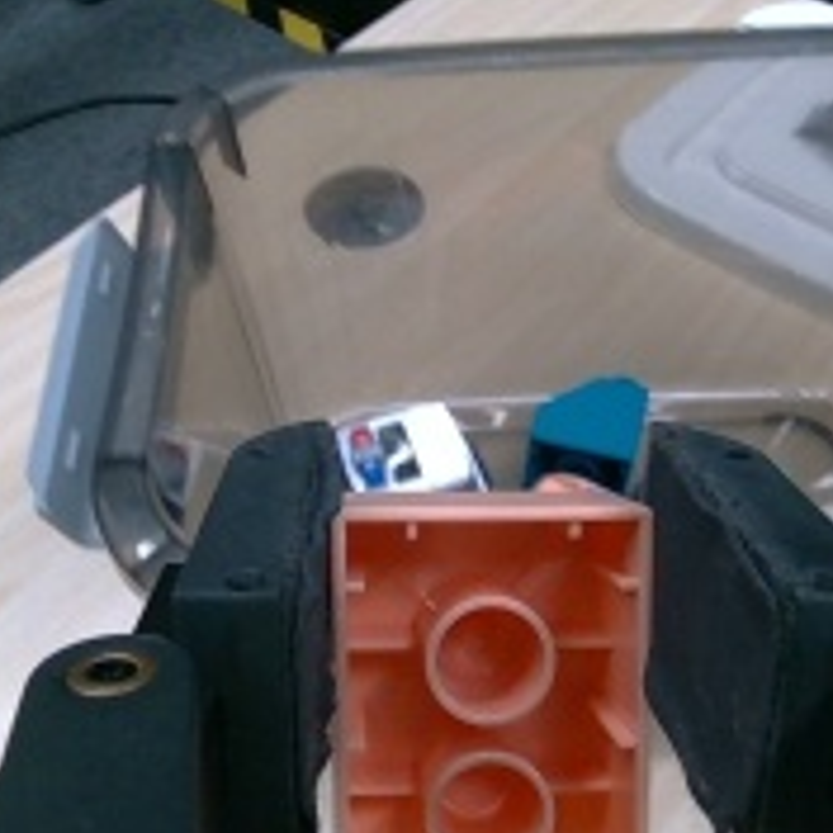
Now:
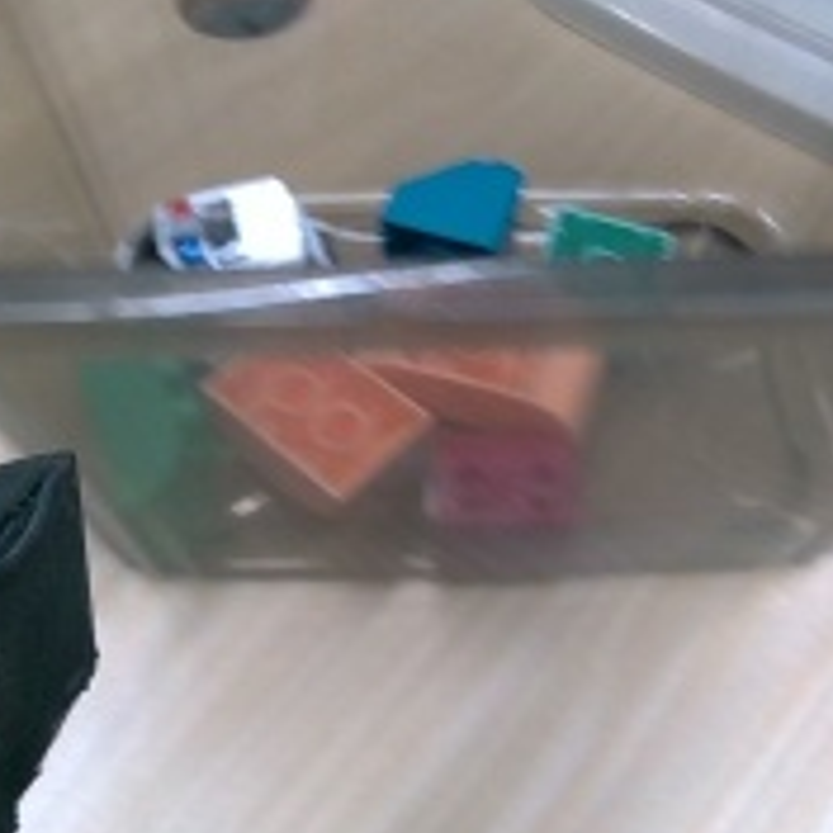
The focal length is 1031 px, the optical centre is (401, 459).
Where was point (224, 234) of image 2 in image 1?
[402, 458]
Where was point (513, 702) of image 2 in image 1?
out of view
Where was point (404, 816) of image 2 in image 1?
out of view
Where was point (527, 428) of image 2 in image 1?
hidden
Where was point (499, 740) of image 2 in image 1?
out of view
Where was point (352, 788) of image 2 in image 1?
out of view
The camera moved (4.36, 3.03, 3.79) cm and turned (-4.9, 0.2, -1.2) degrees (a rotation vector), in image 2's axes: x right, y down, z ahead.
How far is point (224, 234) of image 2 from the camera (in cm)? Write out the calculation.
Same point in image 1: (402, 458)
Lens distortion: small
With the camera's turn undone = (402, 458) rotated by (4.9, -0.2, 1.2) degrees = (399, 370)
Parallax in x = 399 - 224 = 175 px
Pixels from centre = 399 - 401 = -2 px
Depth = (focal length * move right - pixels from centre * move ahead) / parallax = (1031 * 4.36 - (-2) * 3.79) / 175 = (4495.16 - (-7.58)) / 175 = 4502.74 / 175 = 25.7 cm
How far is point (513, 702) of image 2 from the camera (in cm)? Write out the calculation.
Same point in image 1: out of view, so can't triangulate
Estimated depth: about 24.0 cm
